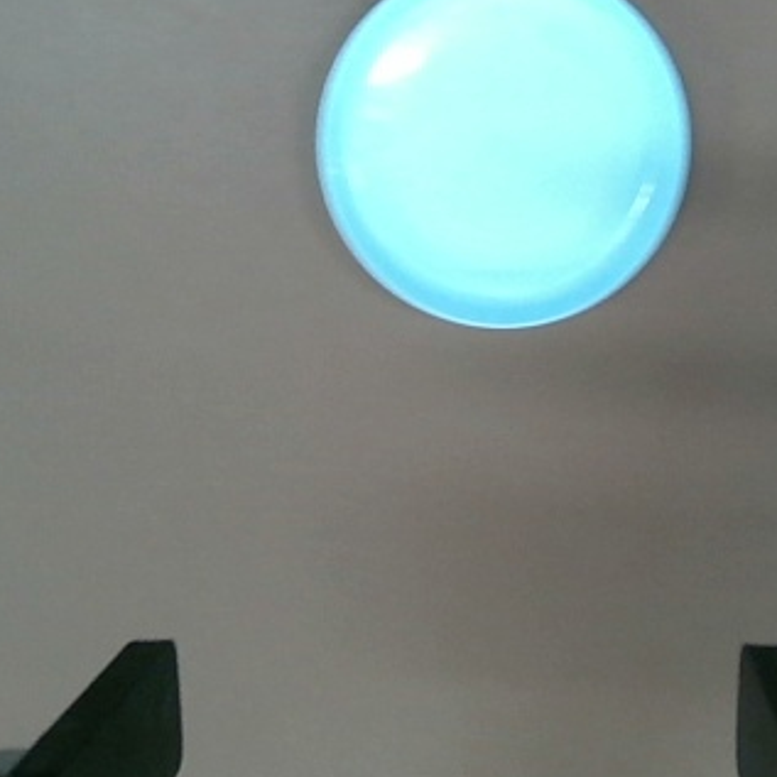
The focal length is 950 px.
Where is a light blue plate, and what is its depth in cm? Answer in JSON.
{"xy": [501, 113], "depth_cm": 48.9}
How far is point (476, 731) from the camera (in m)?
0.586
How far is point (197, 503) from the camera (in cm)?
54.2
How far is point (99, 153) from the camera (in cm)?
49.3
